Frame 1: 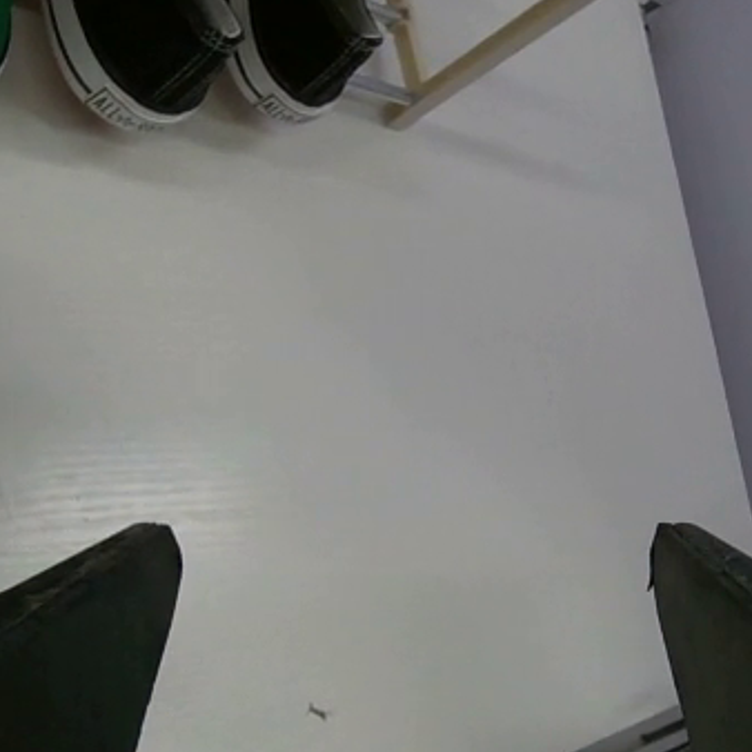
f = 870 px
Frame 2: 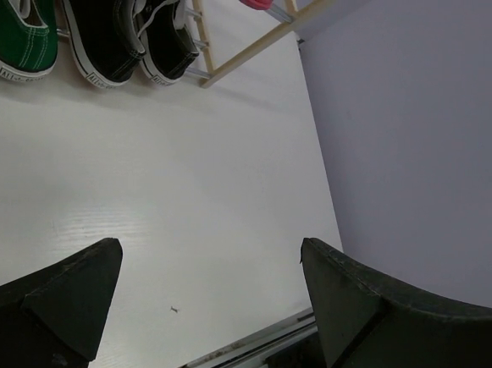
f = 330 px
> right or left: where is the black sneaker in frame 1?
left
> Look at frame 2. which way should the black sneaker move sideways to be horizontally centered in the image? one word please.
right
